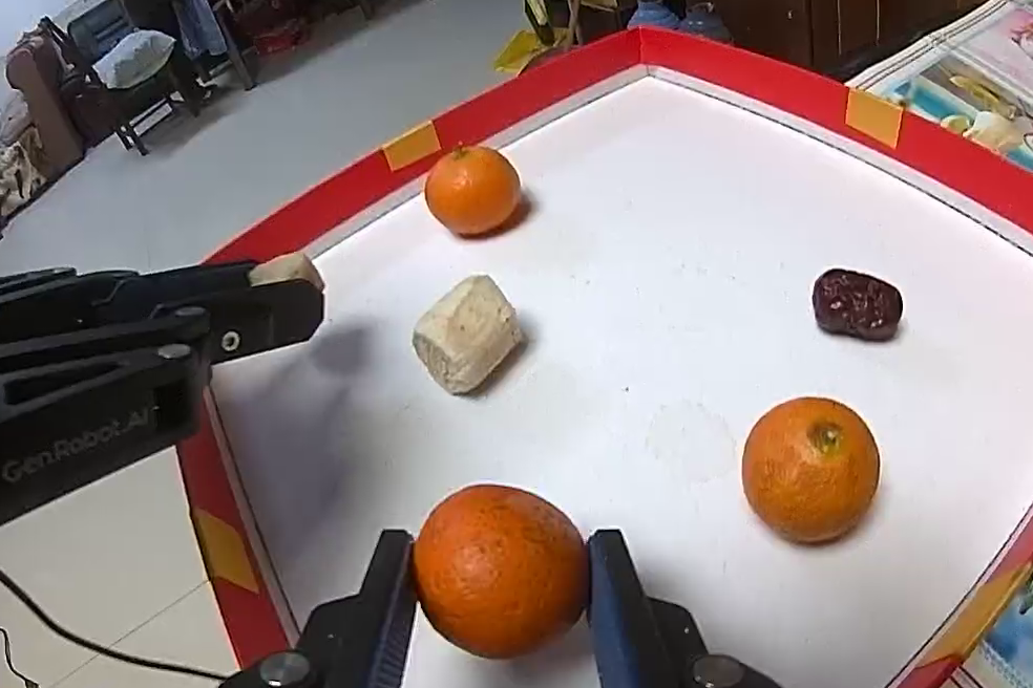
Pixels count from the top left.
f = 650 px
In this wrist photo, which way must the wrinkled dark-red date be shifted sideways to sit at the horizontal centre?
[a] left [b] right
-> [a]
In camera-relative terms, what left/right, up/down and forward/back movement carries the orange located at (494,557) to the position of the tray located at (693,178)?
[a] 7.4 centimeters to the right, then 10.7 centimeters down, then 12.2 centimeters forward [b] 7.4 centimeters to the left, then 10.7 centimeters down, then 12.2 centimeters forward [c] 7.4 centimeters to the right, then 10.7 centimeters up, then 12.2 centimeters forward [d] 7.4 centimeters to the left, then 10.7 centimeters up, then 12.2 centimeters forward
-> [c]
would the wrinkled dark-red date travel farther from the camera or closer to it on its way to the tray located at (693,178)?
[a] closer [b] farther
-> [b]
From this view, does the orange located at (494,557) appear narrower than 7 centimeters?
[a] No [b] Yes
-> [b]
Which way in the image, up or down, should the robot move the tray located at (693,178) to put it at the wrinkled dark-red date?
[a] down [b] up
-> [a]
